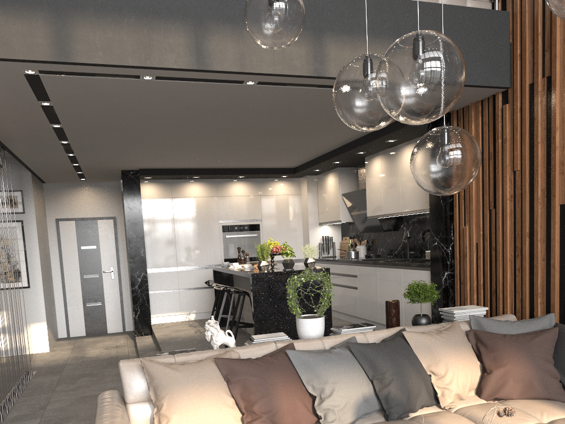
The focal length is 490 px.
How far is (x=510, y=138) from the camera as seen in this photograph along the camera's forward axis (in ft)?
14.2

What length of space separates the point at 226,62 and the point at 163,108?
1.03 metres

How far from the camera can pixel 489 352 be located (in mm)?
3192

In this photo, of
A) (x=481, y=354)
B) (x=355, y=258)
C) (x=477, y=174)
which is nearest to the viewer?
(x=477, y=174)

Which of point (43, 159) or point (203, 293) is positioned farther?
point (203, 293)

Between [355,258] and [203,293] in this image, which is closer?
[355,258]

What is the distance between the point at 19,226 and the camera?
7176mm

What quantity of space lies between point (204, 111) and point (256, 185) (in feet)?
13.2

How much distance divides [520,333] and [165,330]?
17.0 ft

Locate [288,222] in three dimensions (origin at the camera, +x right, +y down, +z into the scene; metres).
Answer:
(0.11, 0.20, 8.65)

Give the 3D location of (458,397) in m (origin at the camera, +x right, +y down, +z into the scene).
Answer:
(1.13, 1.18, 3.02)

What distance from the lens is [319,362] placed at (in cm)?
286

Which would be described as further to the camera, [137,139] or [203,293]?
[203,293]

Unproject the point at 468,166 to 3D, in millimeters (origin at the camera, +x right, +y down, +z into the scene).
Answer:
(618, -147, 1683)

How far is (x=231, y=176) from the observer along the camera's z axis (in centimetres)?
809

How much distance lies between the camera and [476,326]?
3.51m

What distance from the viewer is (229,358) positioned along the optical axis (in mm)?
2812

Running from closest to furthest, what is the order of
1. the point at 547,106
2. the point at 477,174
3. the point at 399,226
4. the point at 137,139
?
the point at 477,174 → the point at 547,106 → the point at 137,139 → the point at 399,226

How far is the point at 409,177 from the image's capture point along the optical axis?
5882 millimetres

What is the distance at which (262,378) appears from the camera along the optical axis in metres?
2.69

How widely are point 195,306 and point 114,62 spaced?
17.5ft

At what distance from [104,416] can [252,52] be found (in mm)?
2561

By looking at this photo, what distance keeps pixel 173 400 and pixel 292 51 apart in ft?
8.29
